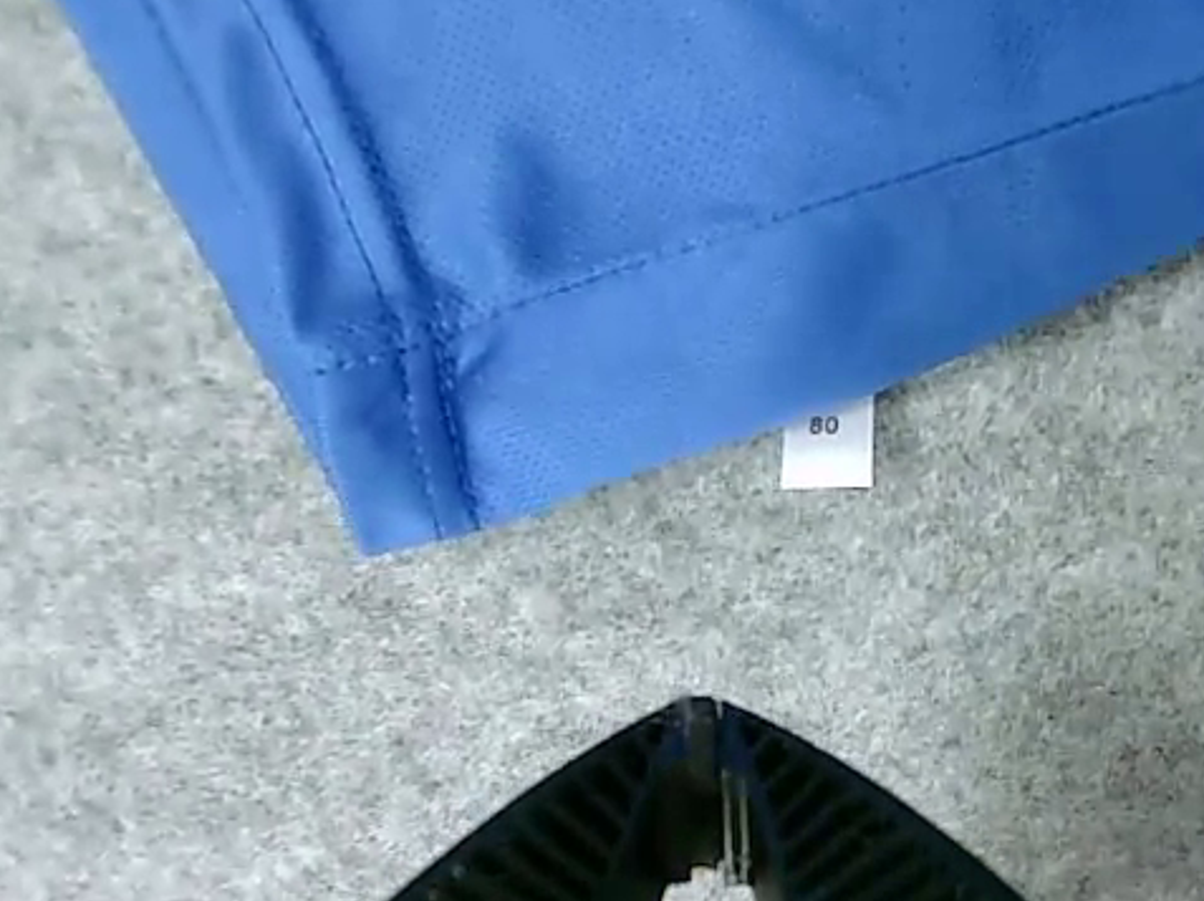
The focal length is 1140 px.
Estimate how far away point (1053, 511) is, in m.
0.184
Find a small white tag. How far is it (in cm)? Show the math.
Position in the image: (829, 445)
Endpoints: (783, 444), (874, 444)
Apparent span = 874 - 783 = 91 px
Actual span: about 1.4 cm
Distance = focal length * actual span / apparent span = 1140 * 1.4 / 91 = 17.5 cm
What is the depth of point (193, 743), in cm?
20.3
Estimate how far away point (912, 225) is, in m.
0.160
